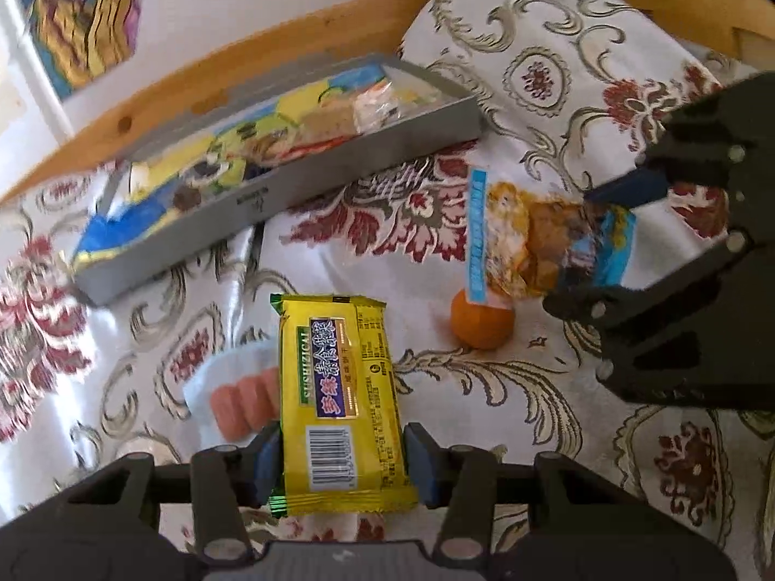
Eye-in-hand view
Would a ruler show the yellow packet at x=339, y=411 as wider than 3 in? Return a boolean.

false

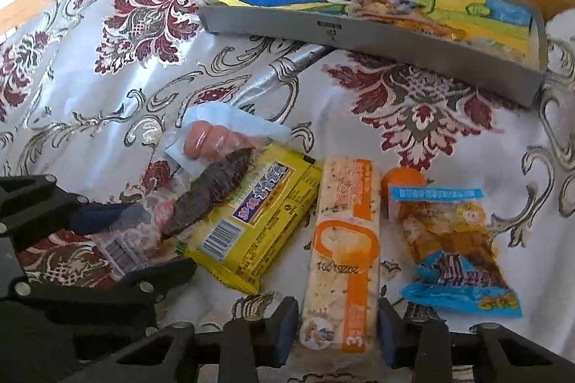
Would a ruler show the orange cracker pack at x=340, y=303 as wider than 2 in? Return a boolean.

false

